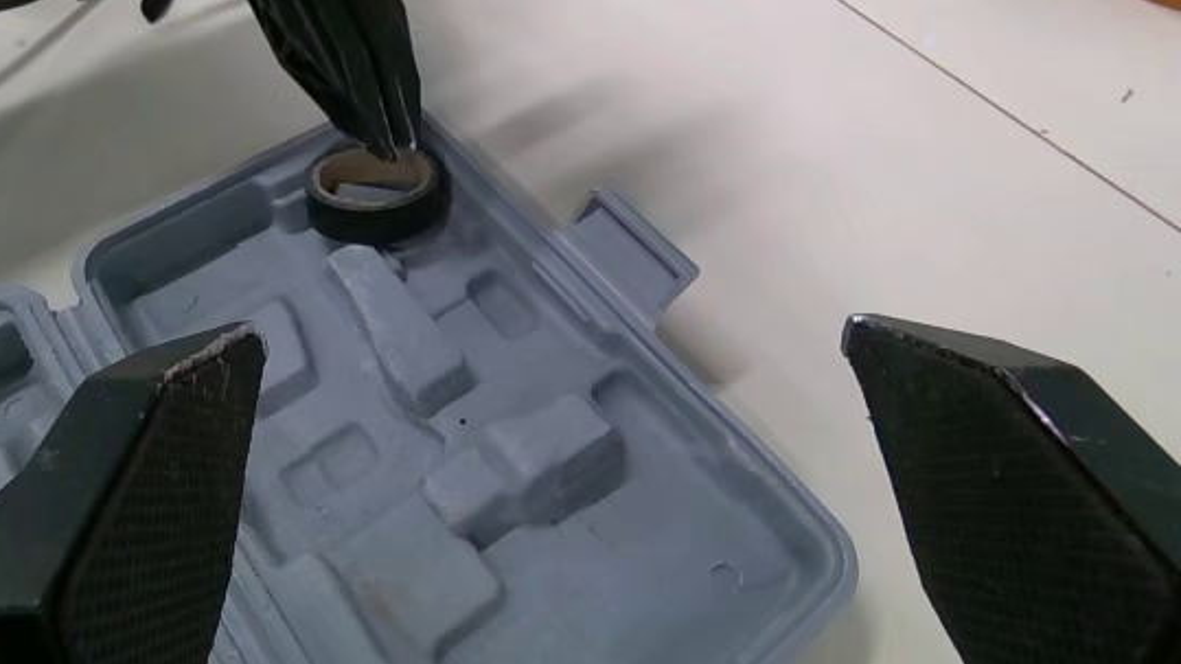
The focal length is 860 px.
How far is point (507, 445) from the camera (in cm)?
22.0
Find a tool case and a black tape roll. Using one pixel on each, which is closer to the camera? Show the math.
Tool case: at (526, 564), depth: about 21.1 cm
Black tape roll: at (415, 180), depth: about 27.3 cm
Comparison: 21.1 < 27.3
Closer to the camera: tool case
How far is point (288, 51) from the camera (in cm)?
24.2
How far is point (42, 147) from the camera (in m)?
0.298
